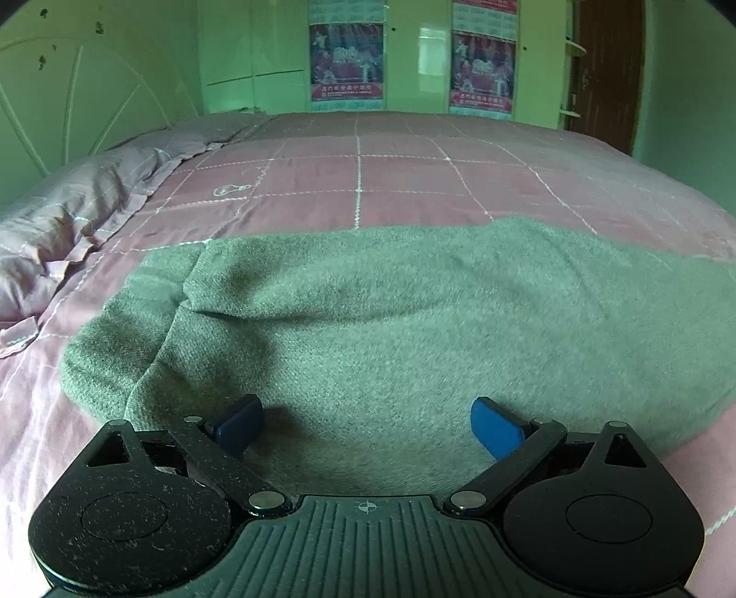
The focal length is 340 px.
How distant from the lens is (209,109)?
1.509m

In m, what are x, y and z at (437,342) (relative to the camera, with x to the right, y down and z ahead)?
(0.038, 0.011, 0.189)

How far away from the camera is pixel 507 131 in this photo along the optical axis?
0.931 metres

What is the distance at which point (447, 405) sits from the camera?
0.157m

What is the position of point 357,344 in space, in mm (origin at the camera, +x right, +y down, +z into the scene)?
(-6, 13, 188)

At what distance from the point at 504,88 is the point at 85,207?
2041 millimetres

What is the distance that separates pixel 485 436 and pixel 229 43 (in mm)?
2046

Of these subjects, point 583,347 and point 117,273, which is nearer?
point 583,347

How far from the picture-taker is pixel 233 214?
14.86 inches

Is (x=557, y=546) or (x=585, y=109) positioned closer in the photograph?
(x=557, y=546)

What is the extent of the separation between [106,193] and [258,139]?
0.430 meters

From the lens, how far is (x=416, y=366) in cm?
17.7

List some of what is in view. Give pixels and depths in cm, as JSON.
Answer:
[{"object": "bedspread", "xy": [359, 184], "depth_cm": 43.2}, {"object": "pants", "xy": [414, 313], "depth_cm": 20.6}]

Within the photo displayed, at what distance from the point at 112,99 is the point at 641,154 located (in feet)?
11.742

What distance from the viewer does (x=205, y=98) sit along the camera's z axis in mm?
1461

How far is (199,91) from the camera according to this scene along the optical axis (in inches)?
54.84

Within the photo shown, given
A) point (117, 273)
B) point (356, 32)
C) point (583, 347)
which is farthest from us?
point (356, 32)

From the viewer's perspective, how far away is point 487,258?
25.8cm
